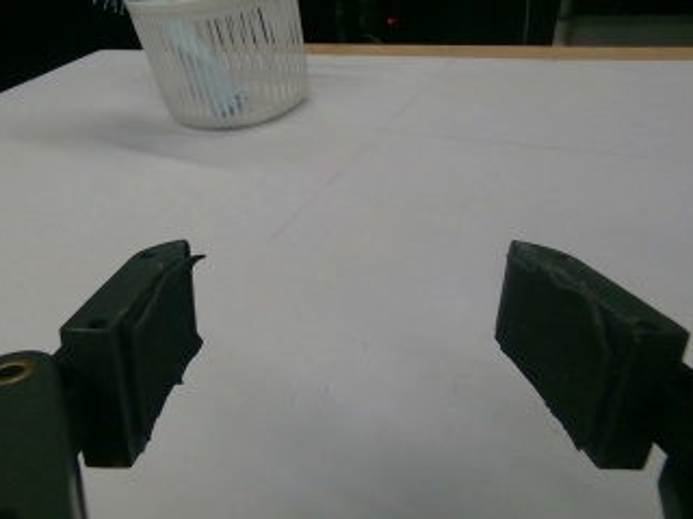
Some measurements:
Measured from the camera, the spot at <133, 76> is 50.6 centimeters away.
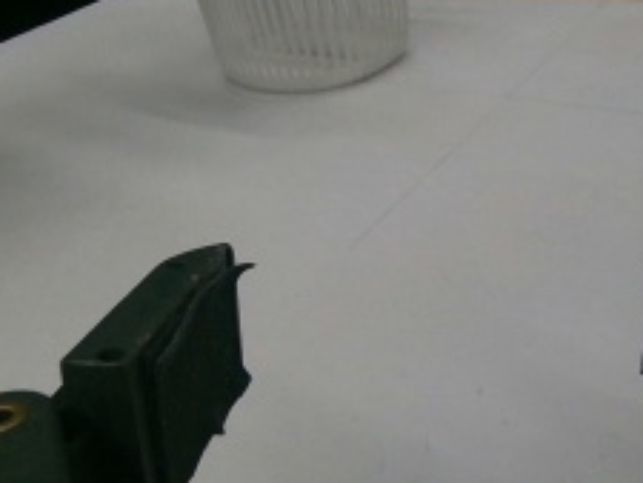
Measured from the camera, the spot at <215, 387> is 8.7 centimeters away.
